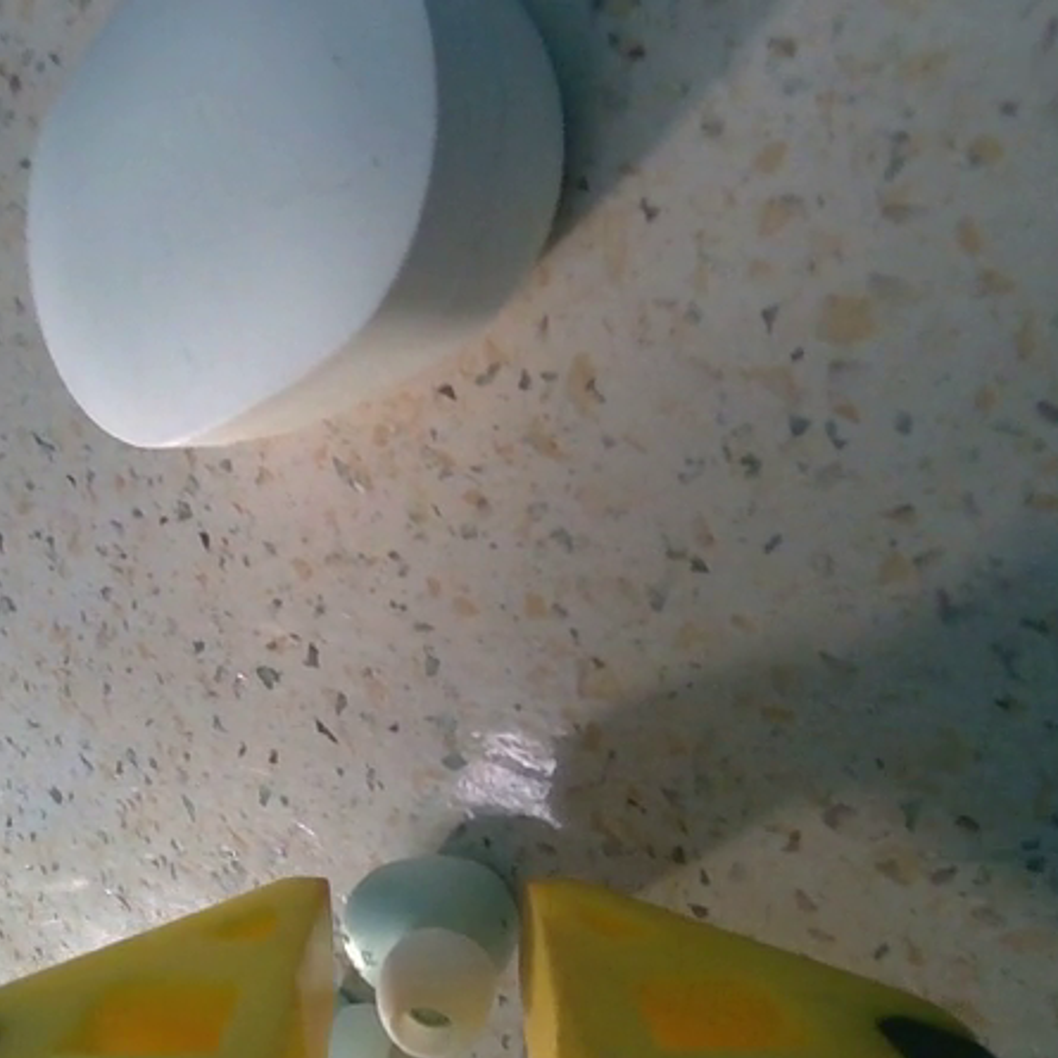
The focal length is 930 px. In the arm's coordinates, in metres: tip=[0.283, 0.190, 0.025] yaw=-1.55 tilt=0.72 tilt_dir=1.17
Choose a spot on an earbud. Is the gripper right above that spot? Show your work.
Earbud: pixel (422, 954)
Where the gripper would land: (439, 916)
Offset right in the image ≈ 0.000 m
Offset up in the image ≈ -0.003 m
Image right, in the arm's axes = (cos(yaw), sin(yaw)) = (cos(-1.55), sin(-1.55)) = (0.021, -1.000)
Image up, in the arm's axes = (-sin(yaw), cos(yaw)) = (1.000, 0.021)
Move = offset right * image right + offset up * image up = 0.000 * (0.021, -1.000) + (-0.003) * (1.000, 0.021) = (-0.003, 0.000) m
New position = tip + move = (0.283, 0.190) + (-0.003, 0.000) = (0.280, 0.190) m
Length of the move = sqrt((-0.003)^2 + 0.000^2) = 0.003 m
Lined up (within 0.02 m)? 0.003 < 0.02, so yes
